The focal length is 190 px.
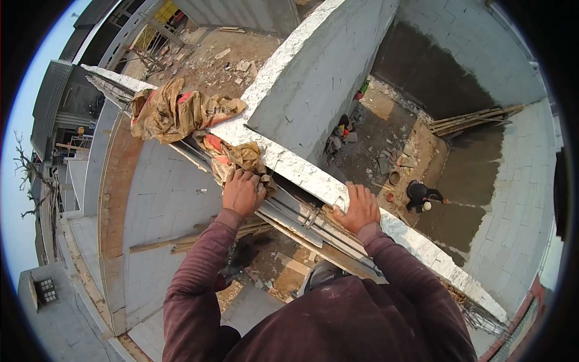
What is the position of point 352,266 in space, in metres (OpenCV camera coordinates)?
(0.219, 0.233, 0.545)

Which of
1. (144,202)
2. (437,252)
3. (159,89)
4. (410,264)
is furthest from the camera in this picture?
(144,202)

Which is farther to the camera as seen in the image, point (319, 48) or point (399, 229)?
point (319, 48)

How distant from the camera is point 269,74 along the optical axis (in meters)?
0.500

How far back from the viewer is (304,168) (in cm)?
50.8

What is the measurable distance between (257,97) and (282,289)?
526.5 centimetres

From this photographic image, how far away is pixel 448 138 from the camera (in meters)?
3.663

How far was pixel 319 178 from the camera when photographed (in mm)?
502

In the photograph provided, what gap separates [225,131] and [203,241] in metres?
0.346

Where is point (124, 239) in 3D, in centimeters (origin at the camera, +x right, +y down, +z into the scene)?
(-144.0, 39.5, 115.4)

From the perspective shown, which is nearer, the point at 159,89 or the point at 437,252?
the point at 437,252

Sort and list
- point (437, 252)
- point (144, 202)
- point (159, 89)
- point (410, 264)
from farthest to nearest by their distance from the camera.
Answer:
point (144, 202) → point (159, 89) → point (437, 252) → point (410, 264)

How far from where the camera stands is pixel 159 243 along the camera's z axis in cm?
173.7

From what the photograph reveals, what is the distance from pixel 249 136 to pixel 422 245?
2.055 feet

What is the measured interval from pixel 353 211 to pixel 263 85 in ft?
1.518

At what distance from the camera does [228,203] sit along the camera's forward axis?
0.435 meters

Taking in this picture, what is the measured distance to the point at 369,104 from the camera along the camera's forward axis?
4.247 metres

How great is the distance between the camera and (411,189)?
375.6 centimetres

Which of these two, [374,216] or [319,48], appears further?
[319,48]

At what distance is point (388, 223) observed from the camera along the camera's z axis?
46.7 cm

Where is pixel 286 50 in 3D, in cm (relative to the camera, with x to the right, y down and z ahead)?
(0.4, -48.4, 48.5)

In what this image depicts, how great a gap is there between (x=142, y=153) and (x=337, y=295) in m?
1.400

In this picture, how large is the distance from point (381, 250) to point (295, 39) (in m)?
0.700
